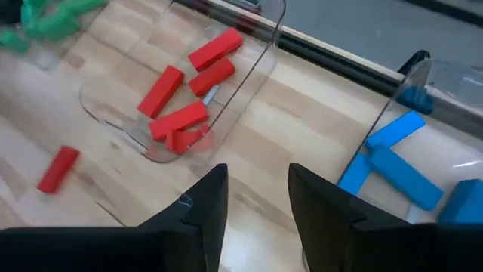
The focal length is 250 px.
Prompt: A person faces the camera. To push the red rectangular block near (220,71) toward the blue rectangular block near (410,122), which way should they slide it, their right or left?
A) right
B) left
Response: B) left

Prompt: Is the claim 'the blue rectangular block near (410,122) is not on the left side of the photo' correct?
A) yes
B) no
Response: A) yes

